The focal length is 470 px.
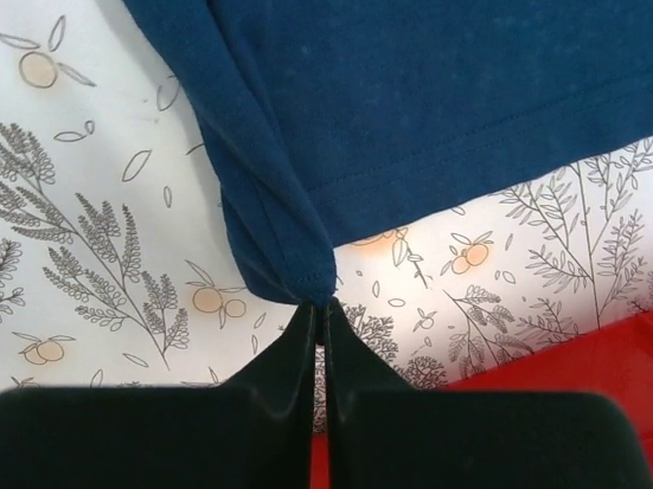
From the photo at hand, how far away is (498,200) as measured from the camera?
177mm

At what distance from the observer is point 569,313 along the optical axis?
0.216 metres

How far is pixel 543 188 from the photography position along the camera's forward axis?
17.9 centimetres

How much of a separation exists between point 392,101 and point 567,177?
0.080 metres

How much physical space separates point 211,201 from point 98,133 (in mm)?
39

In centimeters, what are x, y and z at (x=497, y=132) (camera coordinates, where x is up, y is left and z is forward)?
(3.8, -5.8, 15.9)

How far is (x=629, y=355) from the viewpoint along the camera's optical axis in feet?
0.674

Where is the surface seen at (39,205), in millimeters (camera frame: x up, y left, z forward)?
(12, 89, 142)

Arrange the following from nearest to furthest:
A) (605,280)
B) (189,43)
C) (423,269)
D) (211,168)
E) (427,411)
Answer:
(427,411)
(189,43)
(211,168)
(423,269)
(605,280)

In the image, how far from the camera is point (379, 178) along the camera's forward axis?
0.157 meters

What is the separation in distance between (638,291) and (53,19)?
25.4cm

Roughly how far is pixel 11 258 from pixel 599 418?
0.168 meters

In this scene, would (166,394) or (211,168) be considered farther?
(211,168)

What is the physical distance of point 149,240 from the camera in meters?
0.156

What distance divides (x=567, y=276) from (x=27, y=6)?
8.48 inches

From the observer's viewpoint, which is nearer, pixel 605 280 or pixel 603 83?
pixel 603 83

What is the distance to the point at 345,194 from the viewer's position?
0.517 ft

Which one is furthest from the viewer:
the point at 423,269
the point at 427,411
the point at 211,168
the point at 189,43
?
the point at 423,269

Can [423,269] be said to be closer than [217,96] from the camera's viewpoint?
No

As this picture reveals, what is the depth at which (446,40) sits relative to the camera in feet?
0.467

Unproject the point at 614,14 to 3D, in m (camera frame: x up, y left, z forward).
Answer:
(0.074, -0.093, 0.150)

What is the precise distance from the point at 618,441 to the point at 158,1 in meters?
0.128

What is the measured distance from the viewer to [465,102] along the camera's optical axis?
152mm
